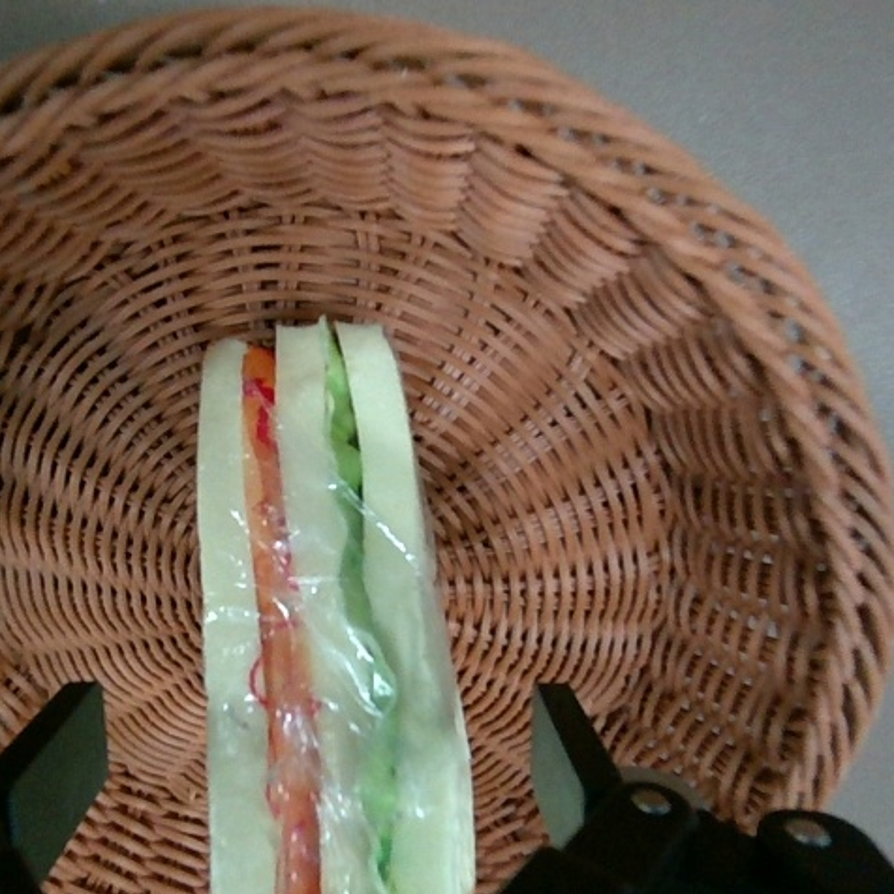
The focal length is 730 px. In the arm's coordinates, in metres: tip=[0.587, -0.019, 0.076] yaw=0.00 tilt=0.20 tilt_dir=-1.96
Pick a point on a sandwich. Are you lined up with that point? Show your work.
Sandwich: pixel (318, 639)
Spot straight below the gripper: (324, 693)
Gap right in the image ~ 0.000 m
Gap up in the image ~ 0.018 m
Image right, in the arm's axes = (cos(yaw), sin(yaw)) = (cos(0.00), sin(0.00)) = (1.000, 0.000)
Image up, in the arm's axes = (-sin(yaw), cos(yaw)) = (0.000, 1.000)
Move = gap right * image right + gap up * image up = 0.000 * (1.000, 0.000) + 0.018 * (0.000, 1.000) = (0.000, 0.018) m
Goal = tip + move = (0.587, -0.019) + (0.000, 0.018) = (0.587, -0.001) m
Length of the move = sqrt(0.000**2 + 0.018**2) = 0.018 m
Lined up (within 0.02 m)? 0.018 < 0.02, so yes
